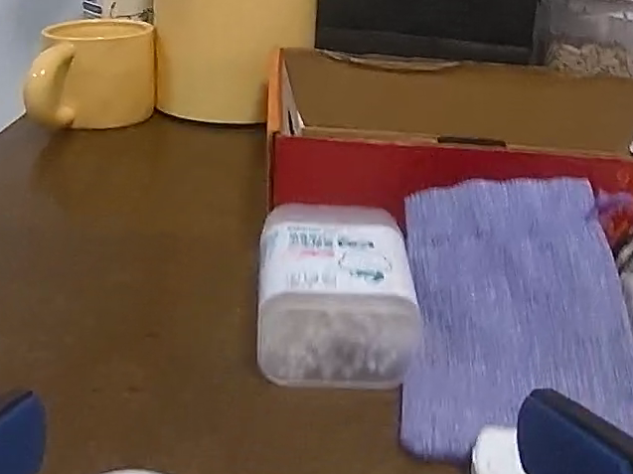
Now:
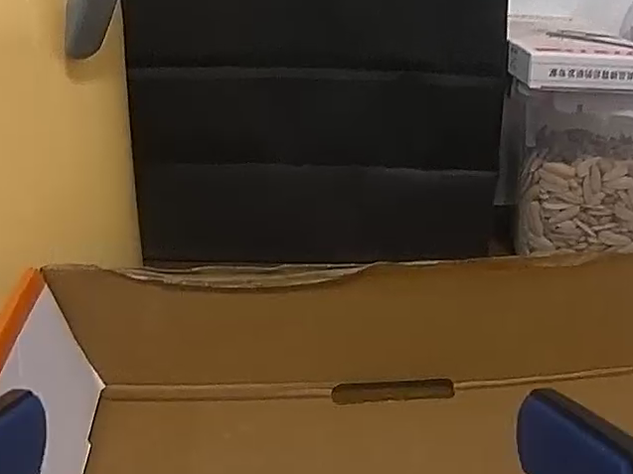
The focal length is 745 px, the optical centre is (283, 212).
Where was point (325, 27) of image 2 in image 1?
out of view
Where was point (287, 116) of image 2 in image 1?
[401, 3]
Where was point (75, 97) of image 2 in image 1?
out of view
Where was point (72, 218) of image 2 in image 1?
[288, 31]
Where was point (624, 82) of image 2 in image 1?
out of view
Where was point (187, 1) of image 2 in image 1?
out of view
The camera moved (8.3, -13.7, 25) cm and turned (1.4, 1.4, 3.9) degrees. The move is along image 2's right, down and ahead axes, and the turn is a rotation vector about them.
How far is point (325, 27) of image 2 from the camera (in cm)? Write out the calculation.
Same point in image 1: out of view, so can't triangulate
Estimated depth ~ 44.9 cm
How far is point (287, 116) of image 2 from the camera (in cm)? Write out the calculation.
Same point in image 1: (401, 3)
Lens distortion: too large to triangulate
Estimated depth ~ 46.7 cm
